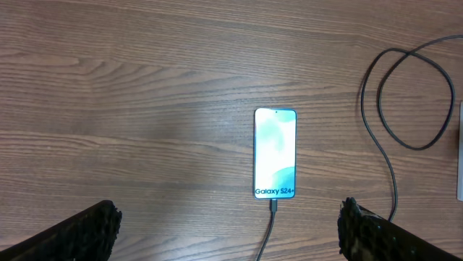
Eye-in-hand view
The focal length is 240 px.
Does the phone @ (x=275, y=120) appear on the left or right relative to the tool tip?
right
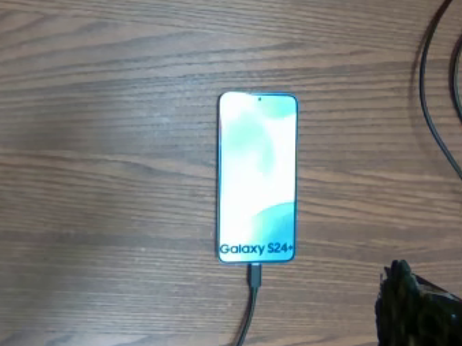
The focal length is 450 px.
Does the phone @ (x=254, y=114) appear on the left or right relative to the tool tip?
right
